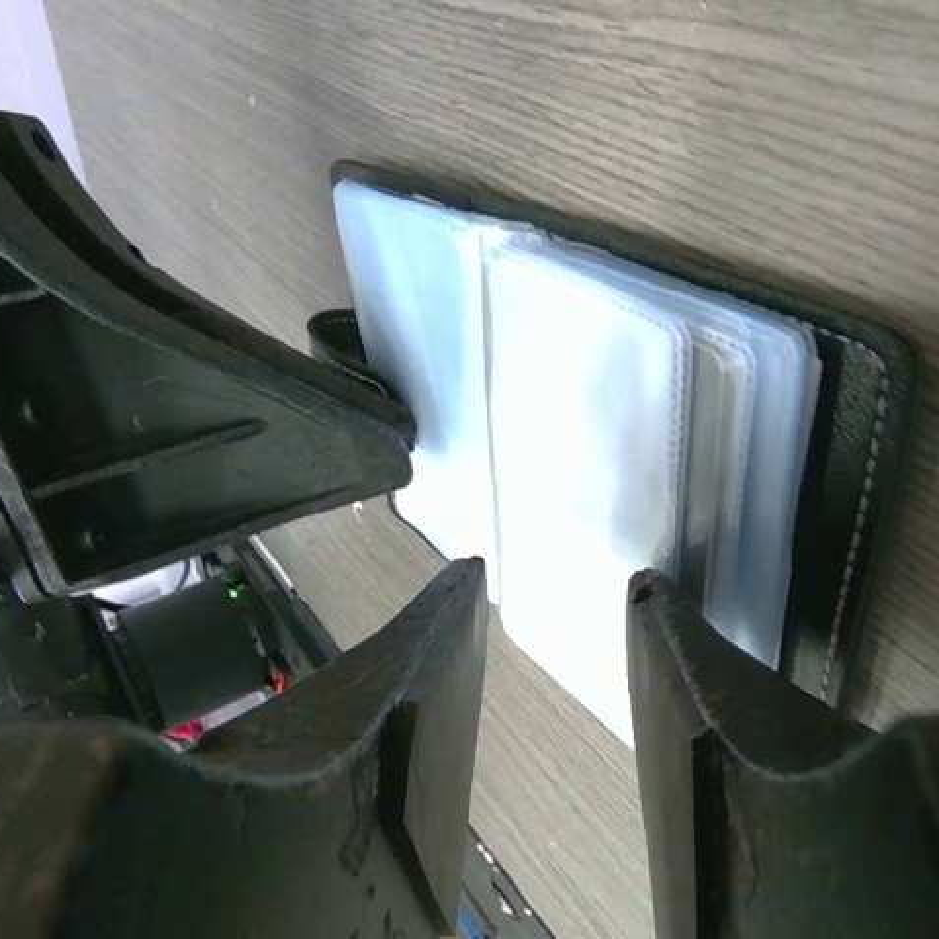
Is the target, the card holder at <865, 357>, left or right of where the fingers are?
right

